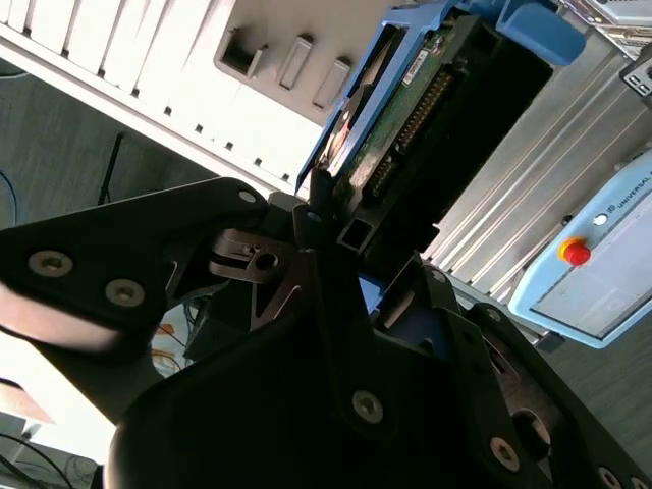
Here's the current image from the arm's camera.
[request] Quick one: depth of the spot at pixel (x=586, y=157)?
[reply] 509 mm
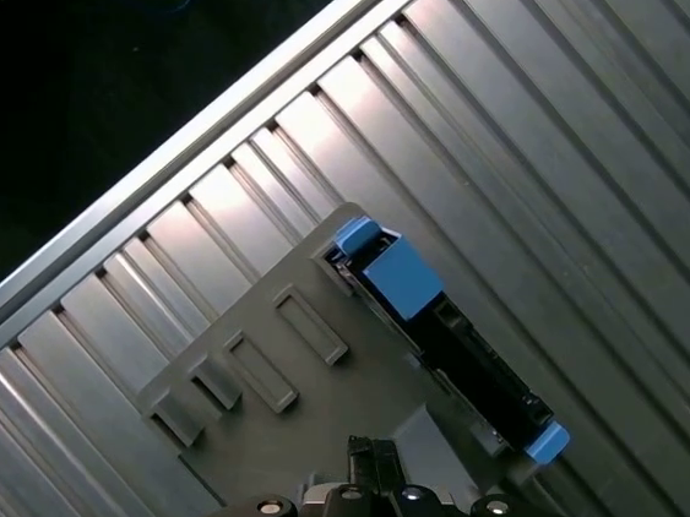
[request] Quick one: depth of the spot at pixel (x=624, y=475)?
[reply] 350 mm
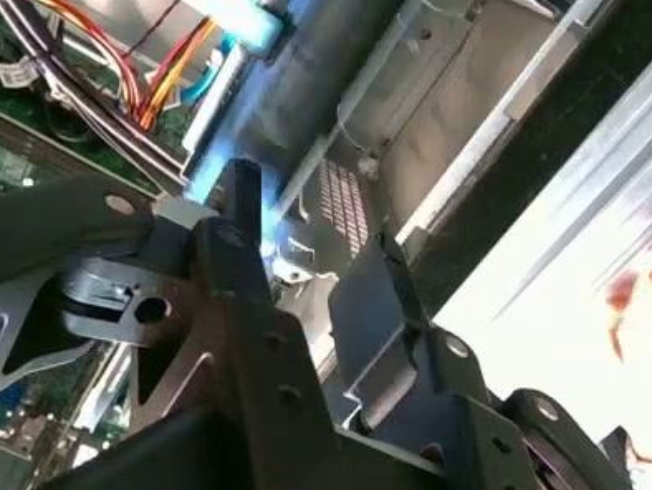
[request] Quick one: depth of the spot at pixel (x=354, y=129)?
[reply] 380 mm
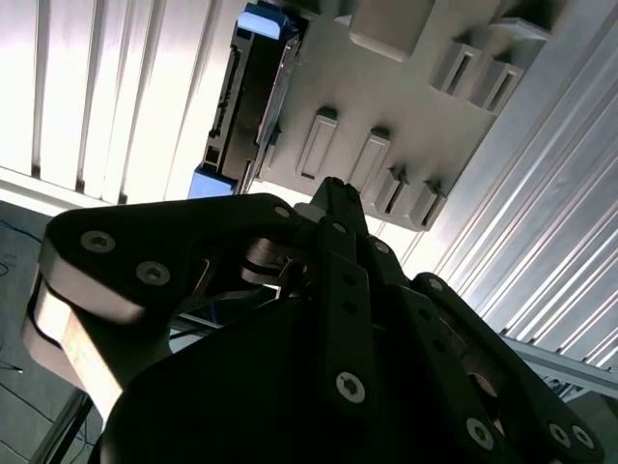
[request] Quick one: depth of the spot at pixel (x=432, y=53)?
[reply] 290 mm
